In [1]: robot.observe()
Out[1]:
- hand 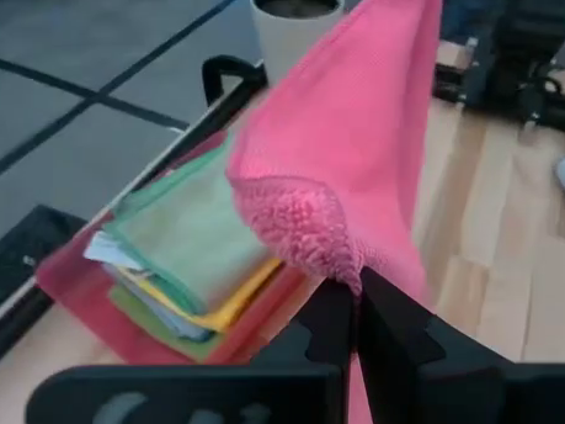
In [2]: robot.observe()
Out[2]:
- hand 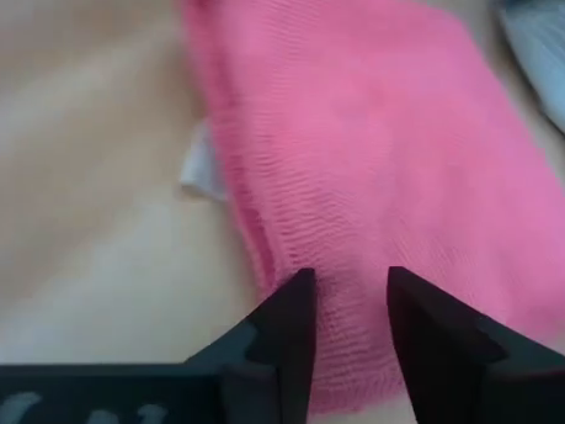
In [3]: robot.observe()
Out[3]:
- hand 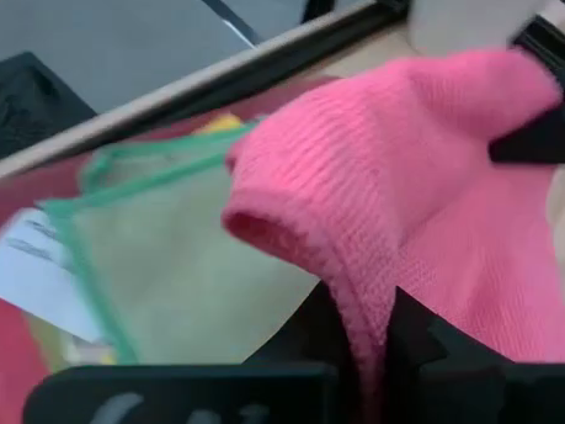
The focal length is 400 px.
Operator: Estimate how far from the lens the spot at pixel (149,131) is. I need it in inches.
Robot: 11.0
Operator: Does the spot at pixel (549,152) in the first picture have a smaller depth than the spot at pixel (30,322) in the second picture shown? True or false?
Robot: False
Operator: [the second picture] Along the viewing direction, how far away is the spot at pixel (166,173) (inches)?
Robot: 4.6
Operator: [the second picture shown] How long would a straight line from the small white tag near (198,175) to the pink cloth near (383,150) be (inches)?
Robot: 2.6
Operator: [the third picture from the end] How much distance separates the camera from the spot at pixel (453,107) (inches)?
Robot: 24.0
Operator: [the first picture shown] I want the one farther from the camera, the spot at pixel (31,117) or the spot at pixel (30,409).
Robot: spot at pixel (31,117)
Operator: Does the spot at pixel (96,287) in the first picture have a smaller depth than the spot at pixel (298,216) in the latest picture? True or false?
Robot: False
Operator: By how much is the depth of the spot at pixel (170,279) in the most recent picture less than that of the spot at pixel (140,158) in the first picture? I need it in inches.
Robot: 63.2
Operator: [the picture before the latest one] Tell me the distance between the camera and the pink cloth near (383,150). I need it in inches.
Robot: 5.6
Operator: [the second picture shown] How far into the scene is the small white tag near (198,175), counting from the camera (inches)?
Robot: 4.7
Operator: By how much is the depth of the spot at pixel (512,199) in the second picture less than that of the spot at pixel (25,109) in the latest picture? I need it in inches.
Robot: 17.0
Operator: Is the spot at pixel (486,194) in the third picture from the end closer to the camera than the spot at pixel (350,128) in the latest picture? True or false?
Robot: False
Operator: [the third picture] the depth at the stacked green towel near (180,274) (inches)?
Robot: 6.5
